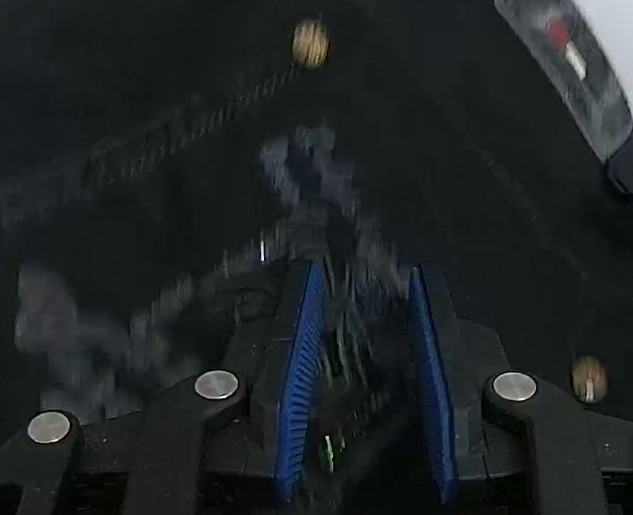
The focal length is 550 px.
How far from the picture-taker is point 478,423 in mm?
79

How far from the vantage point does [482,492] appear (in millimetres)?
73

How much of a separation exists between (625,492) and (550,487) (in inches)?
0.86

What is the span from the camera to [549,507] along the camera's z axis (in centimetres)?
6.1

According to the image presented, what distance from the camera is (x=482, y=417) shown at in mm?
82

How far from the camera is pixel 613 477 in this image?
0.073 m

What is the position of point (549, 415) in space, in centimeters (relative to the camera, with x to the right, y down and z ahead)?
(3.5, 2.5, 7.8)

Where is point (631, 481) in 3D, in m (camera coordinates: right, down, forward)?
(0.047, 0.037, 0.072)

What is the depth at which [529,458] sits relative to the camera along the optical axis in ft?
0.234

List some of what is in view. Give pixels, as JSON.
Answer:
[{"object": "clear plastic tag", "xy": [564, 55]}, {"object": "black pants", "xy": [219, 135]}]

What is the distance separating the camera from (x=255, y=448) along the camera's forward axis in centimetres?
8.0

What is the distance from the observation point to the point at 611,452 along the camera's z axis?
0.075 metres
